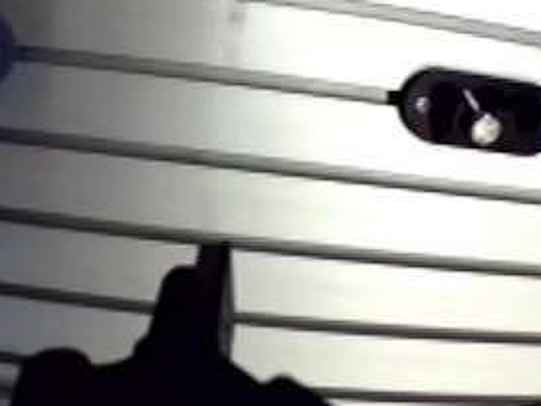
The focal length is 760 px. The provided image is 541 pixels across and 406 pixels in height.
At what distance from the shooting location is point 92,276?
1.528 ft

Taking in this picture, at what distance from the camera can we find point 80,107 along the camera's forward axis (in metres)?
0.436

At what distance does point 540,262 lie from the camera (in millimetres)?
484

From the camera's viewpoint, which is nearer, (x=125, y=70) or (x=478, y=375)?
(x=125, y=70)

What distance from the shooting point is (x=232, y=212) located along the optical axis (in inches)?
18.14

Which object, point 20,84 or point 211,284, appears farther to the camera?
point 20,84

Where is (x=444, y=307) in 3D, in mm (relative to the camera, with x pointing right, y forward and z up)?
(114, 488, -69)

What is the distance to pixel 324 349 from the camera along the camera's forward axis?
49.1 cm

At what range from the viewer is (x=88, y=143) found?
1.470ft

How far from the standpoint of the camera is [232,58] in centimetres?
43.4

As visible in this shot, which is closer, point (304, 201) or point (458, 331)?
point (304, 201)

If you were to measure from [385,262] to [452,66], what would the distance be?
130 mm

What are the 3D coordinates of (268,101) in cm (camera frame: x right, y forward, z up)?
(-0.1, 44.3, 5.9)

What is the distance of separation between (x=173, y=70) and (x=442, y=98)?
158mm

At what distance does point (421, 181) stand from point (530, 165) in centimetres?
7.2

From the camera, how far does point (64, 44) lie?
42.5cm

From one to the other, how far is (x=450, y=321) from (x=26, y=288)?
0.910ft

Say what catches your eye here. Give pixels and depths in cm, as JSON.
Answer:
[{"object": "black oval holder", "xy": [480, 109], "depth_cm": 42.3}, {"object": "table", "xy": [240, 216], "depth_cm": 46.1}]
